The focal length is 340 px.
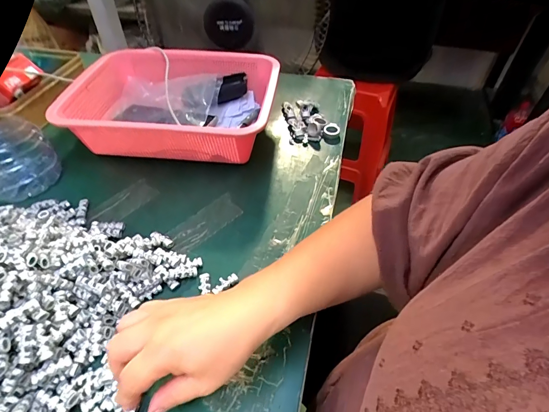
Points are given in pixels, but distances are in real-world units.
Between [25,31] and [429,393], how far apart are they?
6.430ft

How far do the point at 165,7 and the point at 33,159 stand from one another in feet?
1.379

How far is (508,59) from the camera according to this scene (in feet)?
6.620

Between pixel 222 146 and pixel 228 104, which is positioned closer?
pixel 222 146

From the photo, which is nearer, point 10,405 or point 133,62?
point 10,405

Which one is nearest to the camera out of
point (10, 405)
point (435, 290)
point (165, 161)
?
point (435, 290)

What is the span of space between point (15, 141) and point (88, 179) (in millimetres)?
101

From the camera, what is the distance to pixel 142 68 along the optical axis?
1.882 feet

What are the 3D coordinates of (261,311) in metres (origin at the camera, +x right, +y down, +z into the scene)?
(-0.010, 0.081, 0.259)

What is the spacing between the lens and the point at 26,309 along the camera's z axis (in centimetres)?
29.0

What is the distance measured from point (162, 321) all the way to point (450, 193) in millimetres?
244

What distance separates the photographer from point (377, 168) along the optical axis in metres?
1.343

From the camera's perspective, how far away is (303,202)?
446mm

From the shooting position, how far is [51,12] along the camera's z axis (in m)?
1.634

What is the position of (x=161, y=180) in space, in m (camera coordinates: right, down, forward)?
(-0.158, -0.035, 0.470)

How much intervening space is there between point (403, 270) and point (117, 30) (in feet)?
1.936

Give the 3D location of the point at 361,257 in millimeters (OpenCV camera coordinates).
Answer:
(80, 47, 308)

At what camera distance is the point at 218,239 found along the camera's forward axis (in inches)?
16.11

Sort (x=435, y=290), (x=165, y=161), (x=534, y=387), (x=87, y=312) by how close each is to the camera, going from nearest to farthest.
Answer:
(x=534, y=387)
(x=435, y=290)
(x=87, y=312)
(x=165, y=161)

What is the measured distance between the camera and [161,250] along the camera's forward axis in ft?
1.233

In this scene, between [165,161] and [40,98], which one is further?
[40,98]

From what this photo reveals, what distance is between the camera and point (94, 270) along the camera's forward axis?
1.108 feet

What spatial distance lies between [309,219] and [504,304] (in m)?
0.264
